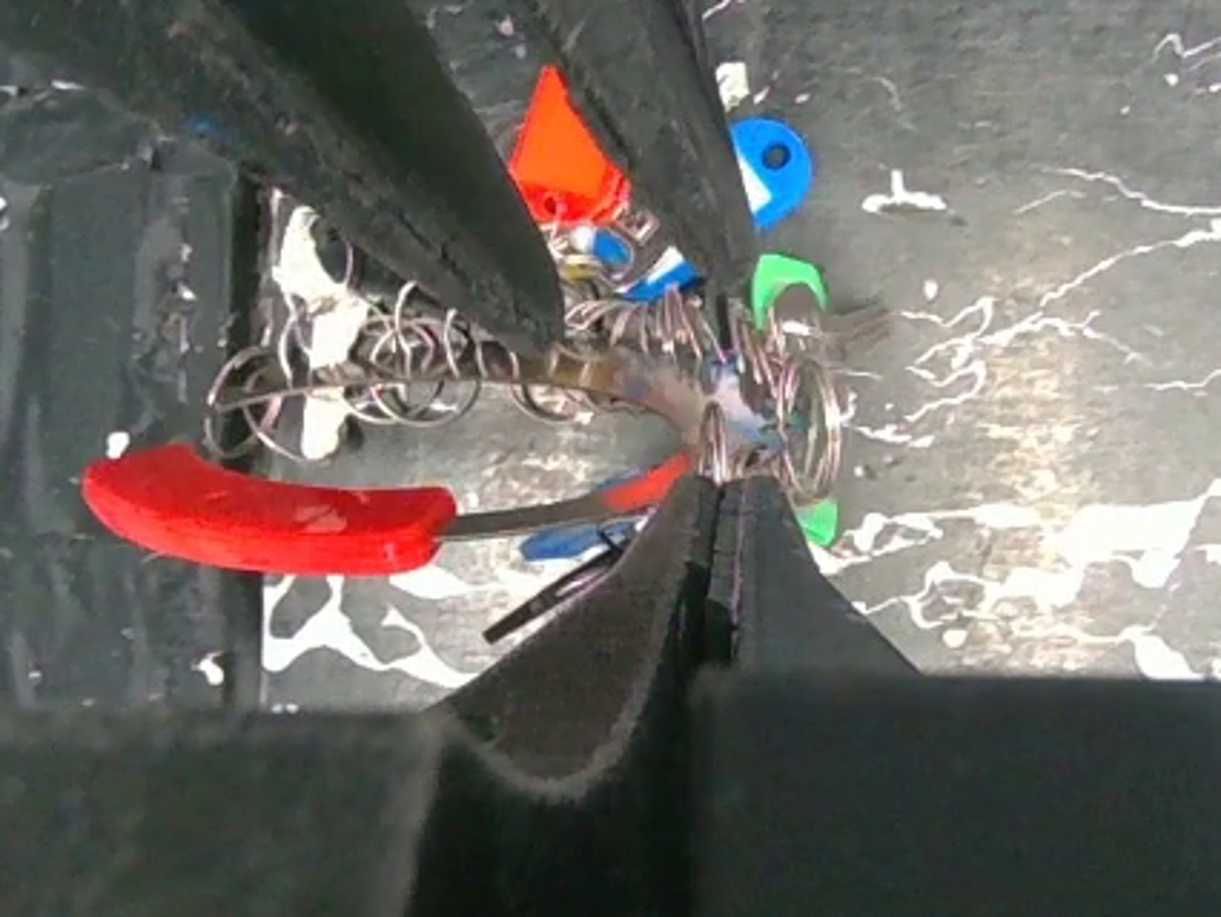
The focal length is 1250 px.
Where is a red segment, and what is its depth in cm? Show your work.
Position in the image: (207, 514)
Edges: (256, 571), (271, 480)
Span in pixels = sqrt((271 - 256)**2 + (571 - 480)**2) = 92 px
Physical span ~ 1.2 cm
Depth = focal length * physical span / span in pixels = 1250 * 1.2 / 92 = 16.3 cm
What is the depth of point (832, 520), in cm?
25.5
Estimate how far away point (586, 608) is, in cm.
9.9
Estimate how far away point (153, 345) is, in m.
0.263
